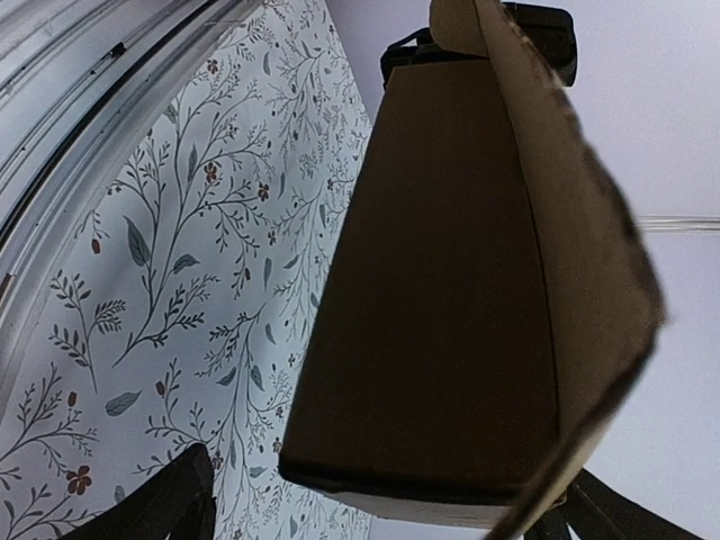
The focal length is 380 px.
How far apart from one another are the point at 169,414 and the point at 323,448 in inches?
8.68

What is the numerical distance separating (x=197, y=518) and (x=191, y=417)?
19.8cm

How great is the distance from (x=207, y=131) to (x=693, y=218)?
108.8cm

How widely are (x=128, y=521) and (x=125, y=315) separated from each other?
0.182 meters

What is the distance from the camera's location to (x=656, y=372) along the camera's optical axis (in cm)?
63.0

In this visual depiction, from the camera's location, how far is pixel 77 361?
16.8 cm

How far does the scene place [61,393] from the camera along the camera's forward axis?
15.5 centimetres

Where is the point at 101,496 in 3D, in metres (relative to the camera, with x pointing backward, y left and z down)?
(-0.165, 0.156, 0.138)

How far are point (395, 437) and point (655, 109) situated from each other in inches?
31.62

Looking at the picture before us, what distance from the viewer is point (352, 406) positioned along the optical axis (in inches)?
2.69

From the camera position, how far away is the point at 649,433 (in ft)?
1.877

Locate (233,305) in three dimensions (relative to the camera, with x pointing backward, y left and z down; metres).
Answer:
(-0.311, 0.108, 0.032)

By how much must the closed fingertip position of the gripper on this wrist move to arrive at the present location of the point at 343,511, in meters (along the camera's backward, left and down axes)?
(-0.429, 0.030, 0.332)

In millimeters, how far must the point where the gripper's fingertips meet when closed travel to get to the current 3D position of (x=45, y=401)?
175

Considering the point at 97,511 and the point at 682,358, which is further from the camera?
the point at 682,358

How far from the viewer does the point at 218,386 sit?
0.286 meters

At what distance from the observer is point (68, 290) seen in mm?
165

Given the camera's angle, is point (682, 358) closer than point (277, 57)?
No

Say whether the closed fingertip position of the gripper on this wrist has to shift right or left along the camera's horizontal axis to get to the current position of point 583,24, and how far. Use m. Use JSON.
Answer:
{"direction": "right", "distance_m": 0.351}

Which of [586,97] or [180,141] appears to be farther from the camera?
[586,97]

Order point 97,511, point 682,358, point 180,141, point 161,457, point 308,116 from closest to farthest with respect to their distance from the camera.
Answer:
point 97,511, point 161,457, point 180,141, point 308,116, point 682,358

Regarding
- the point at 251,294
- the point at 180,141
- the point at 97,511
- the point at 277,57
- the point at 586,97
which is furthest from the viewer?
the point at 586,97

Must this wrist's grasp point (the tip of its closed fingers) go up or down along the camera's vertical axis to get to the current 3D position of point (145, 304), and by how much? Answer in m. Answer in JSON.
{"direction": "up", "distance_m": 0.029}

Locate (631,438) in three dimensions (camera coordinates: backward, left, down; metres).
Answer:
(-0.583, -0.540, 0.341)

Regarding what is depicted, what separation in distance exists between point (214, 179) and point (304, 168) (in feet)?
0.533

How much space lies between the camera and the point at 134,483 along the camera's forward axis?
0.192 m

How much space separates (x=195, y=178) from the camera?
266mm
